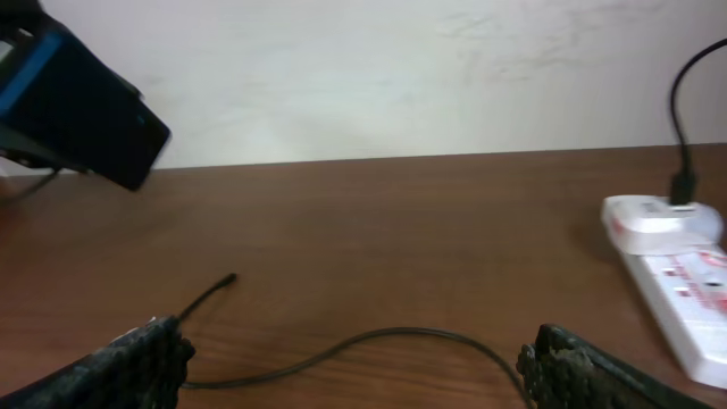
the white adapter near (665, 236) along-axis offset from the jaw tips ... 187 millimeters
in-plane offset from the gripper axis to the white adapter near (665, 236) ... 245 millimeters to the right, then 76 millimeters down
